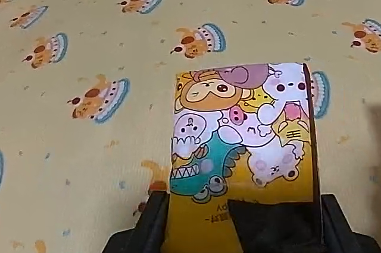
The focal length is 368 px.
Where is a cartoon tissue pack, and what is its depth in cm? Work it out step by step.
Position in the image: (243, 149)
Edge pixels: (170, 163), (317, 161)
Size in the image = sqrt((317 - 170)^2 + (163 - 161)^2) = 147 px
Physical size: about 4.6 cm
Depth = focal length * physical size / size in the image = 368 * 4.6 / 147 = 11.5 cm
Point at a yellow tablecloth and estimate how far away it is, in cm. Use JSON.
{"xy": [296, 1], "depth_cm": 27.6}
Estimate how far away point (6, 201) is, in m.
0.159
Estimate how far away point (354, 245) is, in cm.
8.5
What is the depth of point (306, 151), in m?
0.114
